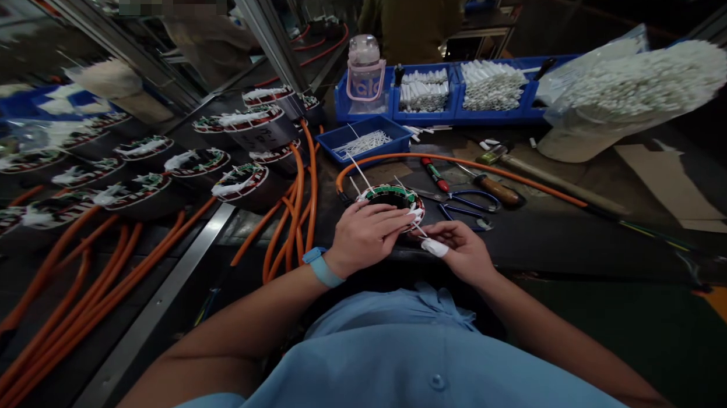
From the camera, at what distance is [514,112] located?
0.41 meters

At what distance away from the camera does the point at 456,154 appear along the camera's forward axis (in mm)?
428

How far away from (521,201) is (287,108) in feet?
1.78

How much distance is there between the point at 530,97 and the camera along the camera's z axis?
1.268ft

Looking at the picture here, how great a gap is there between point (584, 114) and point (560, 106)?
1.92 inches

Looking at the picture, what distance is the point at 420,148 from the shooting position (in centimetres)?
46.4

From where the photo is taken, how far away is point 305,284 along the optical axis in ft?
0.75

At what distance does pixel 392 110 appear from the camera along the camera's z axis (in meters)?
0.47

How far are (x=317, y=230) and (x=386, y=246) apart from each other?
17.5 cm

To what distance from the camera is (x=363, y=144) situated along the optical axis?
1.562 feet

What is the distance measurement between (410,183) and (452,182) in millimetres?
93

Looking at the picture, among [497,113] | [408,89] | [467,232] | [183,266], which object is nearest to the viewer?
[467,232]

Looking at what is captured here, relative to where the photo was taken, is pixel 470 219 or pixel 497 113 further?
pixel 497 113

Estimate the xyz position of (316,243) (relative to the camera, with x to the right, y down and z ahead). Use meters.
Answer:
(-0.085, 0.097, 0.349)

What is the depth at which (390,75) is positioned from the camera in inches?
18.24

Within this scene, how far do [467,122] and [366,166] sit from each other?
1.019 feet

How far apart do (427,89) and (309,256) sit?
23.14 inches

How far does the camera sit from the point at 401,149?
0.43 m

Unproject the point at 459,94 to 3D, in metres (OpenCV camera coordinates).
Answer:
(0.233, -0.353, 0.417)

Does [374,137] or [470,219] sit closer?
[470,219]

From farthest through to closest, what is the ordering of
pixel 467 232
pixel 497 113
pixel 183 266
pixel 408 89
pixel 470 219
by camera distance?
pixel 408 89 → pixel 497 113 → pixel 183 266 → pixel 470 219 → pixel 467 232

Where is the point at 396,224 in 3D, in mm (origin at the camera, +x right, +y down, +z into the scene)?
(44, 35, 234)
